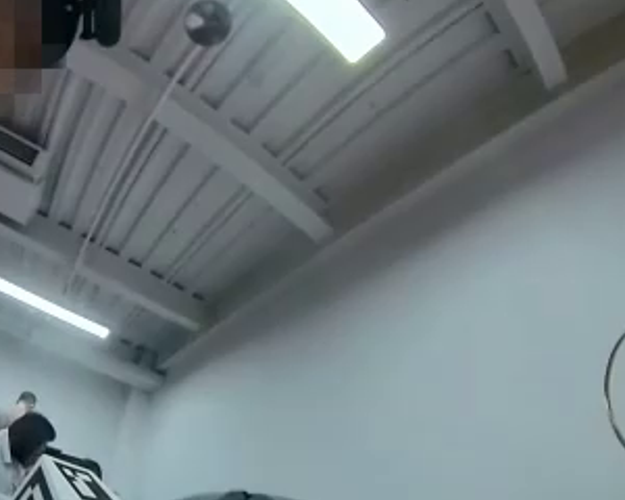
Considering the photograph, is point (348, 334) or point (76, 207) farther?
point (76, 207)

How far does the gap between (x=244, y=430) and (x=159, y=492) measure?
1288mm

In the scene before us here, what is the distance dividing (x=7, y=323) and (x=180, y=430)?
2498 mm

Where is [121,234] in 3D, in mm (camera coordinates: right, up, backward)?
(-1689, 219, -2549)

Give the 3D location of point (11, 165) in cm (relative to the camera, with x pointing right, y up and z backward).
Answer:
(-217.3, 81.2, -176.4)

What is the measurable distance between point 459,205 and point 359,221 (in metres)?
0.628

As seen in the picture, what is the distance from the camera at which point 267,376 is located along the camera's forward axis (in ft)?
6.700

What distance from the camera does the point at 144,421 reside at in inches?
117.30

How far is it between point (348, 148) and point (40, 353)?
4.068m

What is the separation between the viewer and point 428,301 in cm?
156.9

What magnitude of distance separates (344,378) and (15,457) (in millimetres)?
1744

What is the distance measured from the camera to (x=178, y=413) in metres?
2.560

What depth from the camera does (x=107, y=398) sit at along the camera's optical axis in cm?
313.2

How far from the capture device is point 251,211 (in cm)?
250.3

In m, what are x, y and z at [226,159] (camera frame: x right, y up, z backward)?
(-0.511, 0.574, -1.927)

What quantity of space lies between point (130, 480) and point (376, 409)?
3.083 m

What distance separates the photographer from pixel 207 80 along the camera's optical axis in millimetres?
1836

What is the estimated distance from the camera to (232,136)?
6.316ft

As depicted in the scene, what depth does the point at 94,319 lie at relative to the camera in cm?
247.0

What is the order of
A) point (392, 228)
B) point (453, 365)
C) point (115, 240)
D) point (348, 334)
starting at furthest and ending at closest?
1. point (115, 240)
2. point (392, 228)
3. point (348, 334)
4. point (453, 365)

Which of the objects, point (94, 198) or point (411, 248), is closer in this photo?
point (411, 248)

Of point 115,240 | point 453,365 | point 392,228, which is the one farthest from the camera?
point 115,240

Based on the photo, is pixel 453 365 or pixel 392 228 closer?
pixel 453 365
